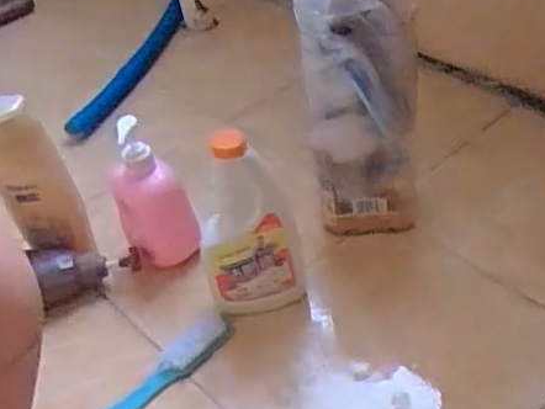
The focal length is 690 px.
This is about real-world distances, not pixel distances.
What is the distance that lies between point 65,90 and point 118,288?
0.653 metres

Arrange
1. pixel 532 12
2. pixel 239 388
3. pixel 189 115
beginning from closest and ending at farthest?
pixel 239 388
pixel 532 12
pixel 189 115

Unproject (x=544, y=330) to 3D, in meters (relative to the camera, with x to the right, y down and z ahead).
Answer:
(0.291, 0.136, 0.718)

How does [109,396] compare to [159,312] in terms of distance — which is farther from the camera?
[159,312]

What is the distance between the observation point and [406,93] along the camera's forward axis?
681mm

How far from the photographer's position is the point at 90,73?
4.375ft

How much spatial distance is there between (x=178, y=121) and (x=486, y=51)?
1.532ft

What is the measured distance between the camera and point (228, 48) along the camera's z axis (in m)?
1.189

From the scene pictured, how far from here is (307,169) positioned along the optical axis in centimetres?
91.7

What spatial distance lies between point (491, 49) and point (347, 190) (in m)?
0.384

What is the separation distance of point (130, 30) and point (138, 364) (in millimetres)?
745

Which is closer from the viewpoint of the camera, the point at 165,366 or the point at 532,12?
the point at 165,366

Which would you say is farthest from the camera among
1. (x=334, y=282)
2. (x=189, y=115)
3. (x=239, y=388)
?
(x=189, y=115)

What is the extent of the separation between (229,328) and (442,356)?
0.218 metres

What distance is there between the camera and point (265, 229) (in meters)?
0.679

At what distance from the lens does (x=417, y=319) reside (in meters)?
0.721

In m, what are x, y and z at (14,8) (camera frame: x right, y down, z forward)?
(-0.463, -0.361, 1.328)

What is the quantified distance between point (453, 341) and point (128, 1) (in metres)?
0.905

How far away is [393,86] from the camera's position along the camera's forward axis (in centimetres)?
67.7

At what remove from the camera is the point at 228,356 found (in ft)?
2.338

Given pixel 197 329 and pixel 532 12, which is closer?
pixel 197 329

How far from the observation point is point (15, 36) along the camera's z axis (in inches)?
52.34

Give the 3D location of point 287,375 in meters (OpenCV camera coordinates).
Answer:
(0.018, 0.165, 0.691)
